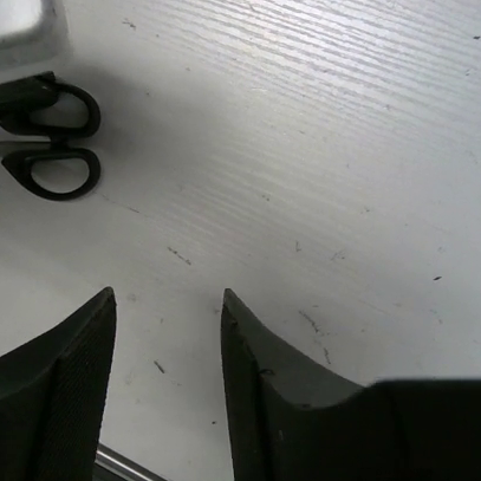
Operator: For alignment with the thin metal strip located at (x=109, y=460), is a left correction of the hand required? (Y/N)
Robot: Y
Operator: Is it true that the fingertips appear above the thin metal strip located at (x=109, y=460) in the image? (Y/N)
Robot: Y
